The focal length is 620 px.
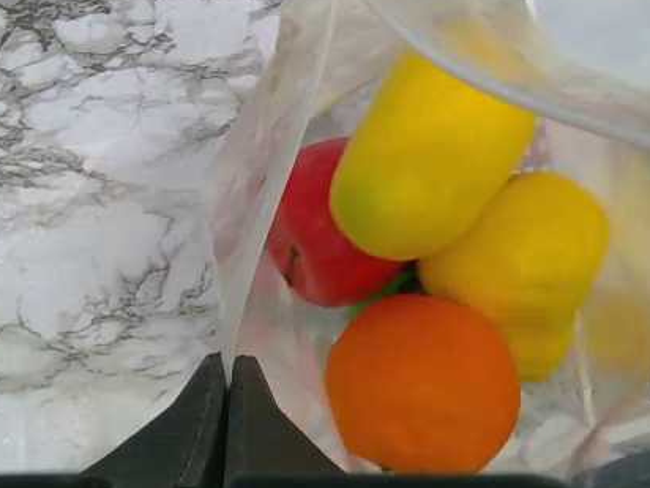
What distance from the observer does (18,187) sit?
0.35 metres

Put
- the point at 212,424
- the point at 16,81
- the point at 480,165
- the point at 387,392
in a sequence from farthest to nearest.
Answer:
the point at 16,81, the point at 387,392, the point at 480,165, the point at 212,424

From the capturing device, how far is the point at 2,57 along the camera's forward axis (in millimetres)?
345

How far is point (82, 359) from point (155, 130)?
14.7cm

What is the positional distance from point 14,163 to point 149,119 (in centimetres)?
8.3

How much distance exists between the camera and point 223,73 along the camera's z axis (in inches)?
15.02

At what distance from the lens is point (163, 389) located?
37.9 cm

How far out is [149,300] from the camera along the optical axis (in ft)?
1.23

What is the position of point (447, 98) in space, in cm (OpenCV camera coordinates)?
(4.0, -4.7, 21.2)

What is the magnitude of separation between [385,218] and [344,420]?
0.09 m

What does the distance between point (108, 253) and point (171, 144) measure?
77mm

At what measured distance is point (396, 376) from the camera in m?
0.24

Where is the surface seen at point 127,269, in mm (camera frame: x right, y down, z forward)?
(-122, 15, 370)

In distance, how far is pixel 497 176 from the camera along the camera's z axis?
0.22m

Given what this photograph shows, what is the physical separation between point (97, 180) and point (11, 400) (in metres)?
0.14

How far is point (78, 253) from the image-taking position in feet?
1.18

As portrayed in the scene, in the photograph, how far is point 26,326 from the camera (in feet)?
1.16

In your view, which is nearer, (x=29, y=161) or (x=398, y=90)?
(x=398, y=90)

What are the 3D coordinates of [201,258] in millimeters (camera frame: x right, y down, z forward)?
(-78, 9, 382)

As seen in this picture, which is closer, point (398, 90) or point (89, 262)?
point (398, 90)

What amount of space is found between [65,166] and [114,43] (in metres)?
0.08

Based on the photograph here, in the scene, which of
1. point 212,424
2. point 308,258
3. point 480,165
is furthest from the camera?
point 308,258

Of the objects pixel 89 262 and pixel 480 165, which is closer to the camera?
pixel 480 165
